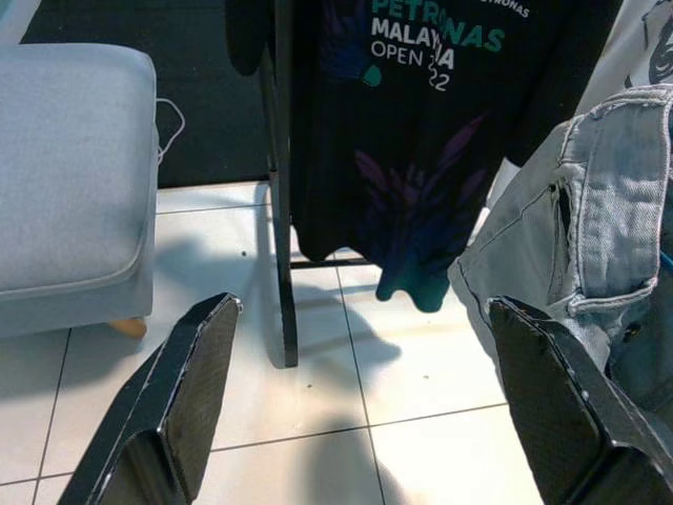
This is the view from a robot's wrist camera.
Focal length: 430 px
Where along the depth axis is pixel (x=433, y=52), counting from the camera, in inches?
Approx. 18.2 inches.
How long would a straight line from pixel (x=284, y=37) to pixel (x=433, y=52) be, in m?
Approx. 0.168 meters.
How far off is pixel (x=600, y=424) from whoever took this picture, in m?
Approx. 0.067 meters.
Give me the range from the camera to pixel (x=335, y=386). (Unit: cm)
Approx. 82.2 centimeters.
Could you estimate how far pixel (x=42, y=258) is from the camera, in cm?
Approx. 56.6 centimeters.
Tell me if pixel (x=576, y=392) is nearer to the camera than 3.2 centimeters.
No.
